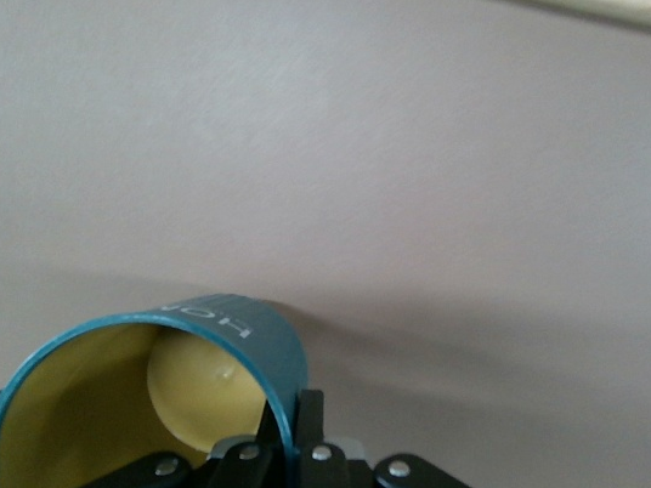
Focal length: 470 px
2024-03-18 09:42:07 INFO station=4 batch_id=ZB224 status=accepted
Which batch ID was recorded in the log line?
The batch ID recorded was ZB224.
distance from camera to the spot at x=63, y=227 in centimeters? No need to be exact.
26
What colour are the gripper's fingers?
The gripper's fingers are black.
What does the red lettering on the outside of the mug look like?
The lettering isn't red; it is white or pale, and only a few letters of it can be seen.
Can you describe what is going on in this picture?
A mug with its open end facing the camera is at the lower left, with gripper fingers at its rim. Behind it is a plain, pale surface with soft shadows, and a bit of a cream-coloured object shows in the top right corner.
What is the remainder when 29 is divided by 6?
The remainder is 5, because 6 times 4 is 24 and 29 minus 24 is 5.
